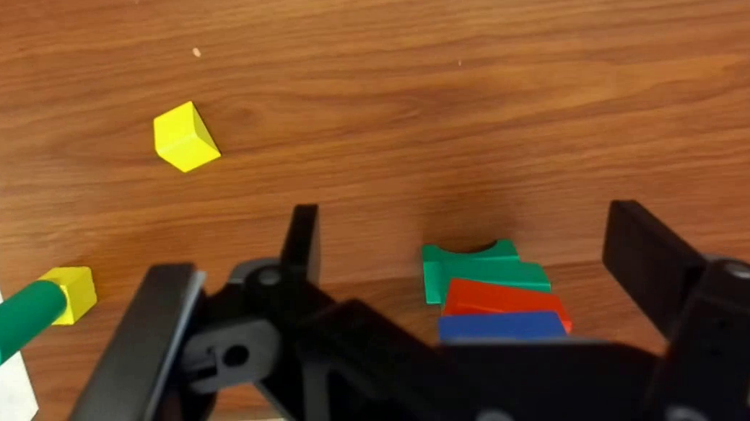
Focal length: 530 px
Question: Seen from the camera, is the motion left or right when the hand shifts sideways from where the blue block at <507, 326> is to where the yellow block at <185, 148> is?
a: left
b: right
Answer: a: left

Question: Which direction would be a mistaken instruction for sliding from the yellow block at <185, 148> over to the blue block at <507, 326> in this image, right or left?
a: right
b: left
Answer: b: left

